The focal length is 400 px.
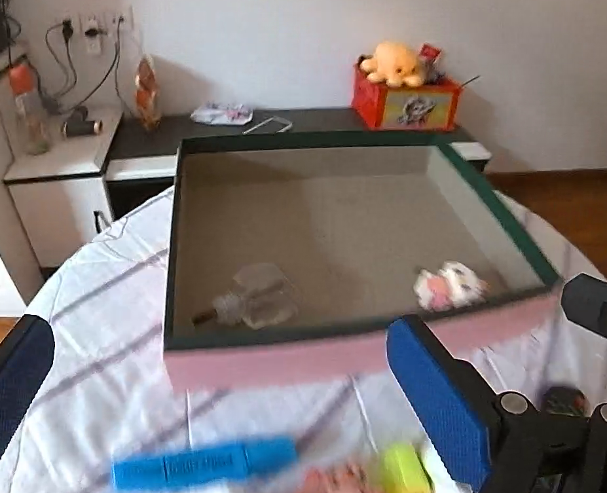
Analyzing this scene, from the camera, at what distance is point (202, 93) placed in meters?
1.23

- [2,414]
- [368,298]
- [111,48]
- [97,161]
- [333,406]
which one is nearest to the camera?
[2,414]

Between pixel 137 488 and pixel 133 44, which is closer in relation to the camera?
pixel 137 488

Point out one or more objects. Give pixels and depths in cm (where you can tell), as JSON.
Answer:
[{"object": "low dark cabinet", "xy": [293, 118], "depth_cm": 126.5}, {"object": "clear bottle", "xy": [257, 298]}, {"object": "red box", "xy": [407, 102], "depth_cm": 118.8}, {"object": "large shallow box", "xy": [358, 354], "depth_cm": 24.5}, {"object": "round table", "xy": [96, 361], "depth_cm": 24.1}]

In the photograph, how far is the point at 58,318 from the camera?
0.26m

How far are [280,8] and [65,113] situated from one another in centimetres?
79.2

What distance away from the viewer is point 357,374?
0.26 m

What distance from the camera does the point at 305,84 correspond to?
1294 mm

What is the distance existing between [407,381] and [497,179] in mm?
1956

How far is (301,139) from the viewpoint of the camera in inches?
15.61

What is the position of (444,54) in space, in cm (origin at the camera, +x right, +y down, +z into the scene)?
(56.1, -68.5, 133.0)

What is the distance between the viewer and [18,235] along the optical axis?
3.119 ft

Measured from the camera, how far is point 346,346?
0.772ft

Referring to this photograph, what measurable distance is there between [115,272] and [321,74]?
116.9 cm

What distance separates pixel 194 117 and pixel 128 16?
0.39m

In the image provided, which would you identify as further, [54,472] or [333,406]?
[333,406]

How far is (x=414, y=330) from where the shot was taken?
10.5cm

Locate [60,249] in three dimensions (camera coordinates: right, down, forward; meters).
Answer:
(-0.729, 0.024, 1.067)
